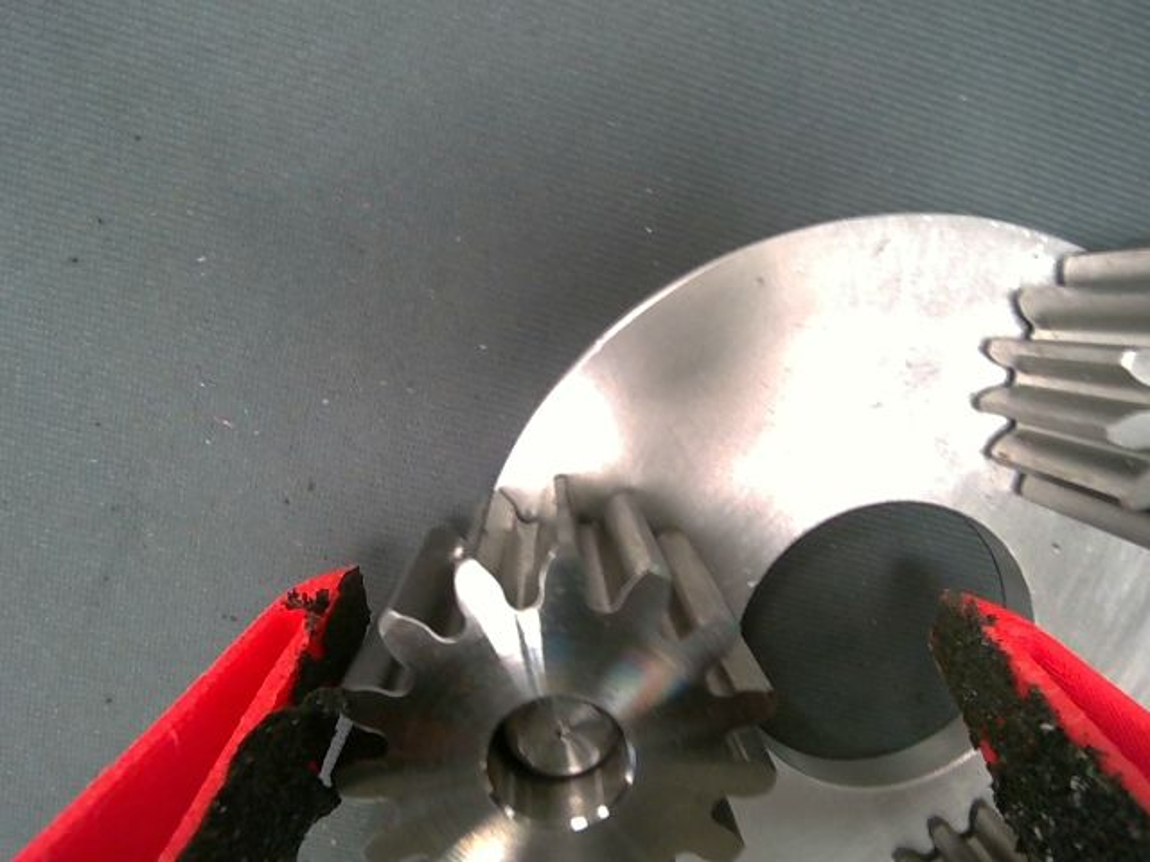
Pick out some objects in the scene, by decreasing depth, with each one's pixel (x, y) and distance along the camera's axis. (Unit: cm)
round metal plate: [780, 387], 10.8 cm
silver metal gear: [1075, 397], 9.7 cm
silver metal gear: [563, 688], 7.6 cm

